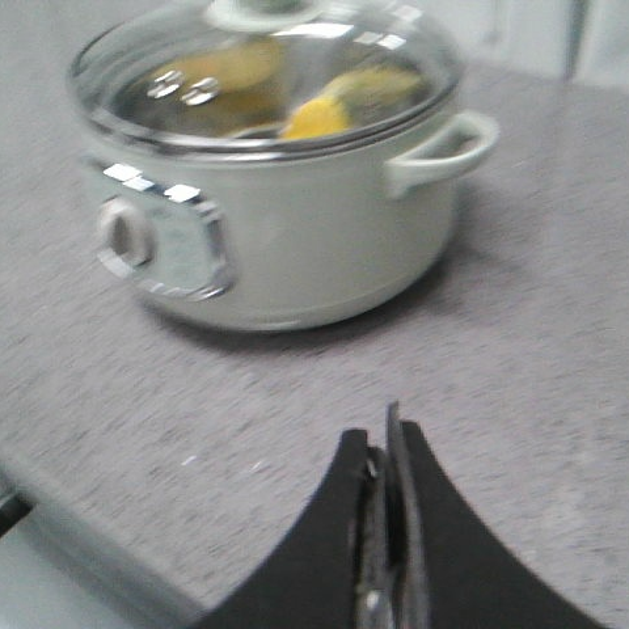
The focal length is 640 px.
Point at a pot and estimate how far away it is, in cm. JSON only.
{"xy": [279, 144], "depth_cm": 32.7}
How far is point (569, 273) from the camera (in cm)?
46.7
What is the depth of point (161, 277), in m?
0.376
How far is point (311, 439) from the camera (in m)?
0.360
